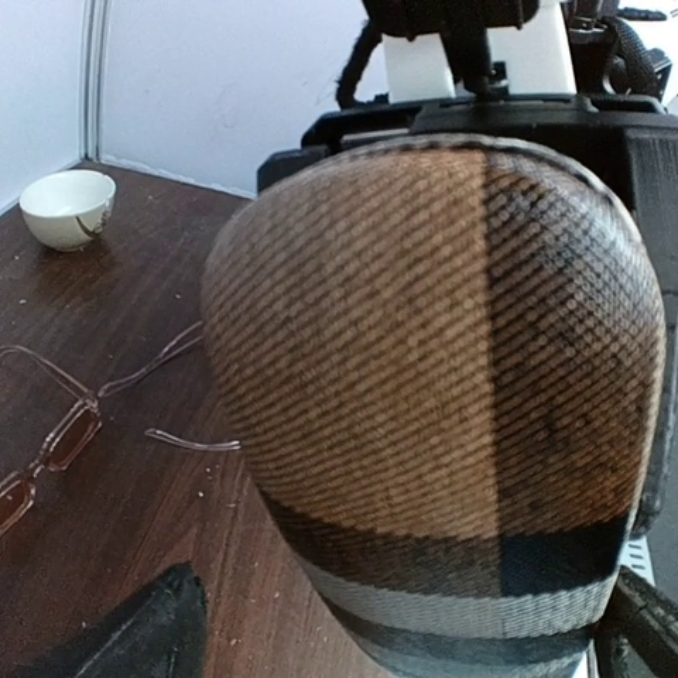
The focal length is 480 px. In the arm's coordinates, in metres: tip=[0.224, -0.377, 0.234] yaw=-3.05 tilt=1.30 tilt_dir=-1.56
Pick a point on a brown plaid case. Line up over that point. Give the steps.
Brown plaid case: pixel (432, 310)
Where the gripper would land: (398, 599)
Offset right in the picture ≈ -0.016 m (as if seen from straight overhead; perspective puts the point's pixel right of the landing spot)
Offset up in the picture ≈ 0.002 m
Picture right, in the arm's axes = (cos(yaw), sin(yaw)) = (cos(-3.05), sin(-3.05)) = (-0.996, -0.091)
Picture up, in the arm's axes = (-sin(yaw), cos(yaw)) = (0.091, -0.996)
Move = offset right × picture right + offset up × picture up = -0.016 × (-0.996, -0.091) + 0.002 × (0.091, -0.996) = (0.016, -0.001) m
New position = tip + move = (0.224, -0.377) + (0.016, -0.001) = (0.240, -0.378) m
Distance to move = √(0.016² + (-0.001)²) = 0.016 m
Already lined up (within 0.02 m)? 0.016 < 0.02, so yes
